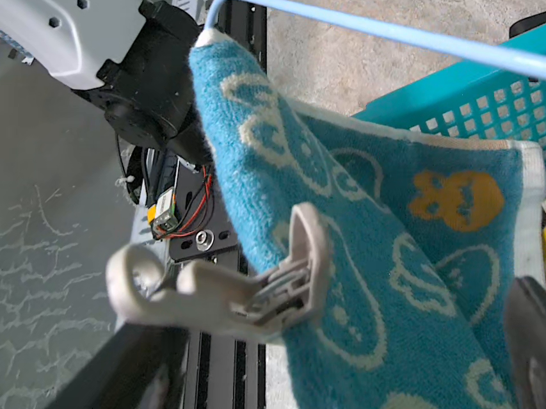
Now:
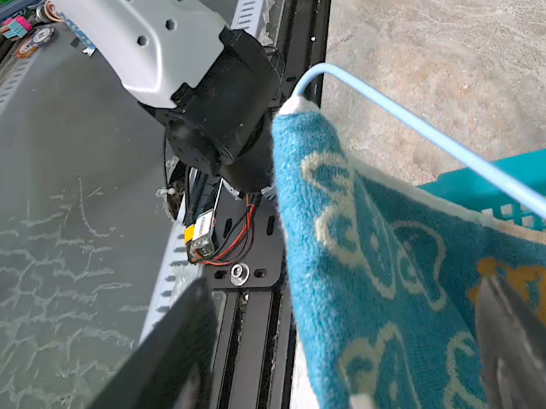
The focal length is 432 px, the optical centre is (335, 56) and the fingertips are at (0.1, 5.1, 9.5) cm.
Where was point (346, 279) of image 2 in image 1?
[275, 175]
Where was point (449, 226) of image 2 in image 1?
[380, 147]
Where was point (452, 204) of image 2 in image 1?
[380, 126]
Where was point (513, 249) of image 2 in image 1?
[443, 159]
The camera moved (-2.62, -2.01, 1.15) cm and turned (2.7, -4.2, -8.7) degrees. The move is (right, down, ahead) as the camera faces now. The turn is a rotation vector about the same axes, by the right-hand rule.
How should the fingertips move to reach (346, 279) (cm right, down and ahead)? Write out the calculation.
Same point in image 1: (275, 175)
Lens distortion: small
Corrected for the turn = (275, 175) rotated by (-2.7, 4.2, 8.7) degrees = (287, 188)
Parallax in y = 188 - 279 = -91 px
Pixels from centre = 188 - 56 = 132 px
Depth = (focal length * move down - pixels from centre * move ahead) / parallax = (432 * (-2.01) - 132 * 1.15) / (-91) = (-868.32 - 151.8) / (-91) = -1020.12 / (-91) = 11.2 cm
Right of the camera ≈ 0.3 cm
Down from the camera ≈ 5.4 cm
Offset = (right, down, depth) - fingertips = (0.3, 5.4, 11.2) - (0.1, 5.1, 9.5) = (0.2, 0.3, 1.7) cm
Between the fingers? maybe
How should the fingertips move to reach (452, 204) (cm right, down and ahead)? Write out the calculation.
Same point in image 1: (380, 126)
Lens distortion: small
Corrected for the turn = (380, 126) rotated by (-2.7, 4.2, 8.7) degrees = (400, 156)
Parallax in x = 400 - 452 = -52 px
Pixels from centre = 400 - 335 = 65 px
Depth = (focal length * move right - pixels from centre * move ahead) / parallax = (432 * (-2.62) - 65 * 1.15) / (-52) = (-1131.84 - 74.75) / (-52) = -1206.59 / (-52) = 23.2 cm
Right of the camera ≈ 6.2 cm
Down from the camera ≈ 7.4 cm
Offset = (right, down, depth) - fingertips = (6.2, 7.4, 23.2) - (0.1, 5.1, 9.5) = (6.1, 2.3, 13.7) cm
Between the fingers? no
